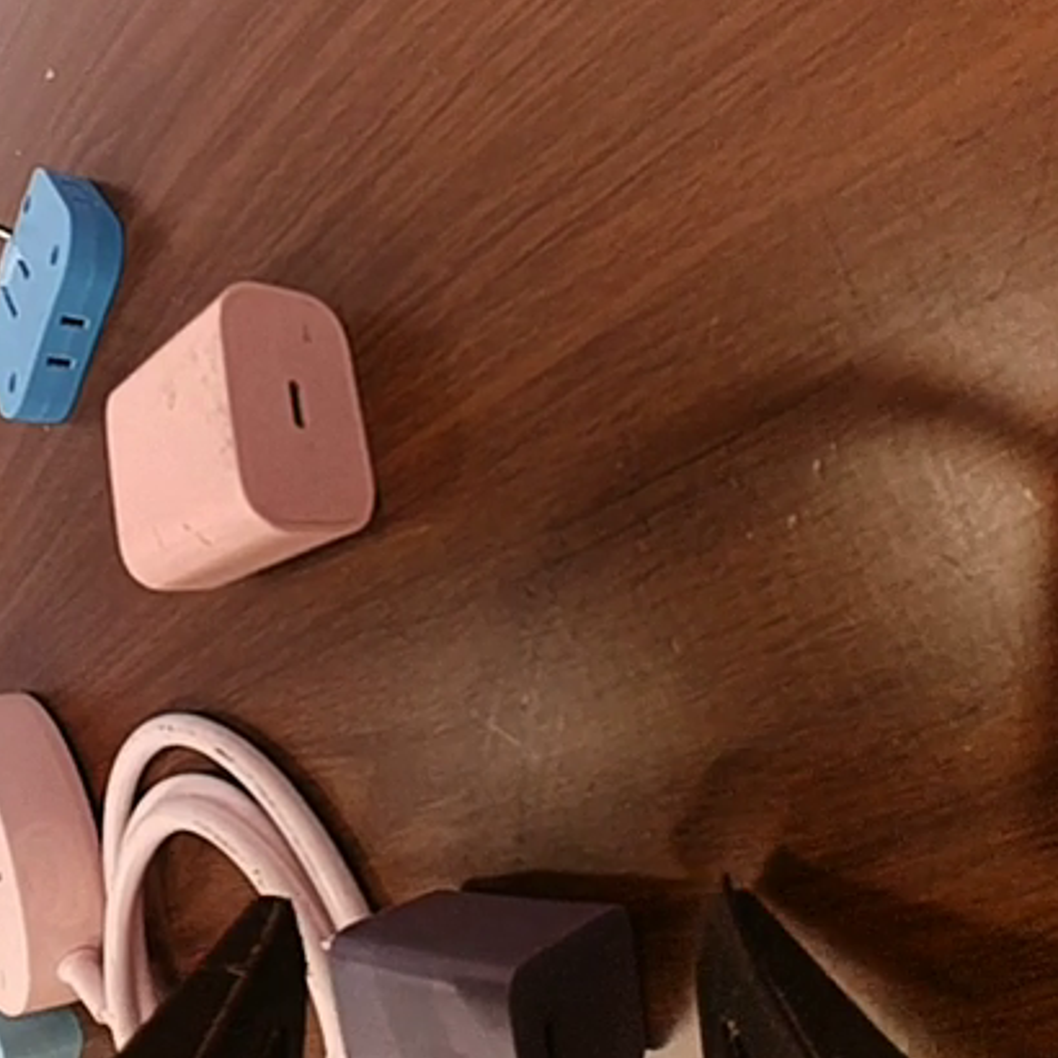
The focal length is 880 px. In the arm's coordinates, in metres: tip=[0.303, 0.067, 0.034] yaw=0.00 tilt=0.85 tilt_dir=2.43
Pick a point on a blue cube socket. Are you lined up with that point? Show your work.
Blue cube socket: pixel (65, 246)
Spot straight below the gripper: (526, 930)
Gap right in the picture ≈ -0.144 m
Gap up in the picture ≈ 0.125 m
Picture right, in the arm's axes = (cos(yaw), sin(yaw)) = (cos(0.00), sin(0.00)) = (1.000, 0.000)
Picture up, in the arm's axes = (-sin(yaw), cos(yaw)) = (0.000, 1.000)
Move = gap right × picture right + gap up × picture up = -0.144 × (1.000, 0.000) + 0.125 × (0.000, 1.000) = (-0.144, 0.125) m
Target = tip + move = (0.303, 0.067) + (-0.144, 0.125) = (0.159, 0.192) m
Length of the move = √((-0.144)² + 0.125²) = 0.191 m
Lined up (within 0.02 m)? 0.191 ≥ 0.02, so no
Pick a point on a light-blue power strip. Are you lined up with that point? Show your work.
Light-blue power strip: pixel (29, 1054)
Spot straight below the gripper: (526, 930)
Gap right in the picture ≈ -0.205 m
Gap up in the picture ≈ -0.120 m
Picture right, in the arm's axes = (cos(yaw), sin(yaw)) = (cos(0.00), sin(0.00)) = (1.000, 0.000)
Picture up, in the arm's axes = (-sin(yaw), cos(yaw)) = (0.000, 1.000)
Move = gap right × picture right + gap up × picture up = -0.205 × (1.000, 0.000) + (-0.120) × (0.000, 1.000) = (-0.205, -0.120) m
Target = tip + move = (0.303, 0.067) + (-0.205, -0.120) = (0.098, -0.053) m
Length of the move = √((-0.205)² + (-0.120)²) = 0.238 m
Lined up (within 0.02 m)? 0.238 ≥ 0.02, so no
